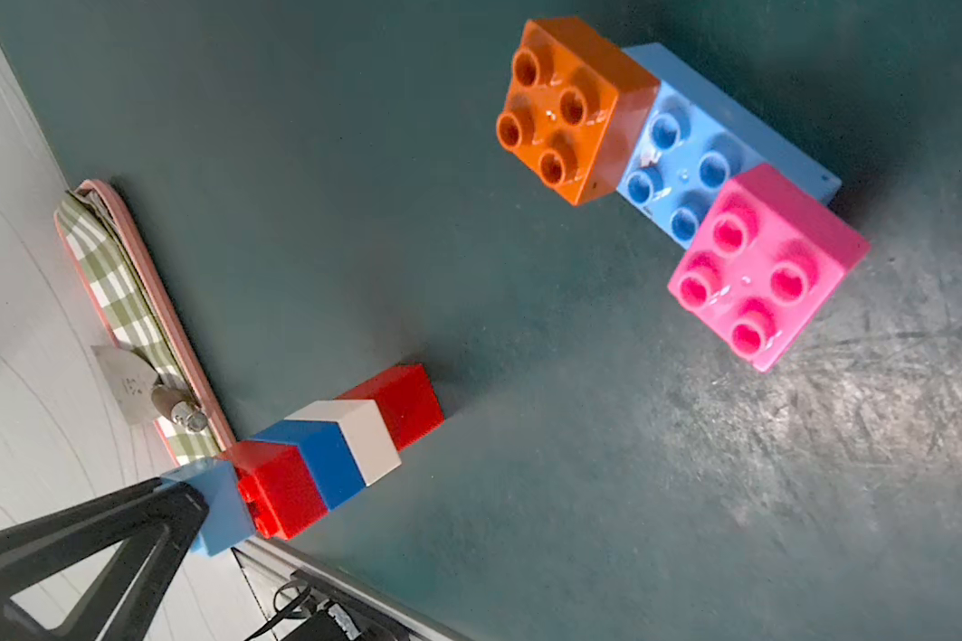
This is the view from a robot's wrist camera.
the orange square brick located at (x=578, y=104) real width (centimetres): 3.6
